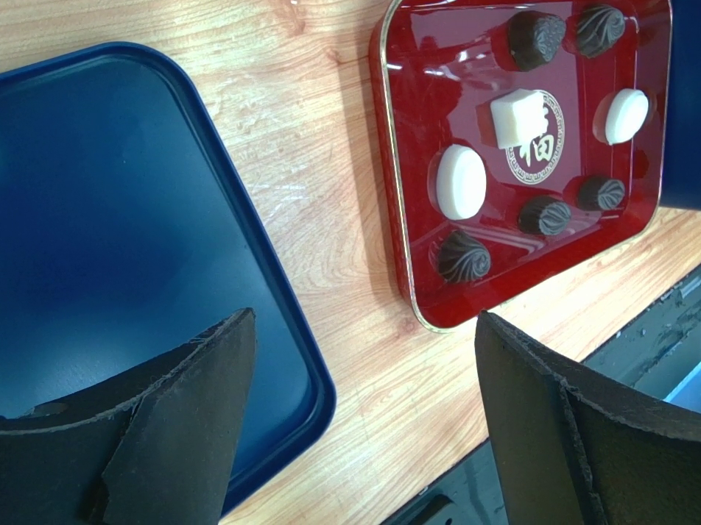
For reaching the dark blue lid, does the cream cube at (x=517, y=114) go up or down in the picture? down
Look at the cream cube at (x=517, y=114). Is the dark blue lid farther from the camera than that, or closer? closer
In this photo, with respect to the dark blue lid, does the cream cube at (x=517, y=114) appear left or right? right
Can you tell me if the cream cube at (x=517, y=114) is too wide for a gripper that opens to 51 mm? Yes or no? no
